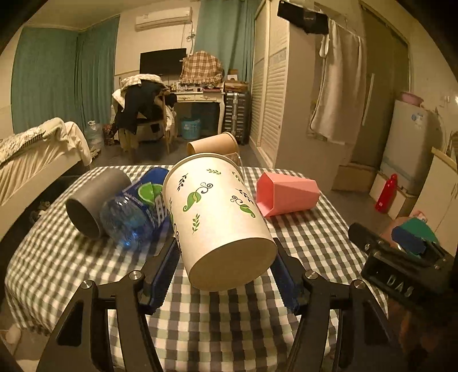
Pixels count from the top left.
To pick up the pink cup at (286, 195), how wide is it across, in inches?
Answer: The pink cup at (286, 195): about 2.3 in.
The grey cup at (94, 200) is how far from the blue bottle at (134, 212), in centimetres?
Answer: They're about 6.9 cm apart.
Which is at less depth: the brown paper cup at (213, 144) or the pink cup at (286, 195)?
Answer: Pretty sure it's the pink cup.
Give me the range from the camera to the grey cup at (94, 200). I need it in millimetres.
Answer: 180 mm.
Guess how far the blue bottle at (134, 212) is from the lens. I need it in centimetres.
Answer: 17.1 cm from the camera.
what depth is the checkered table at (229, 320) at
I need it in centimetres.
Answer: The checkered table at (229, 320) sits about 13.4 cm away.
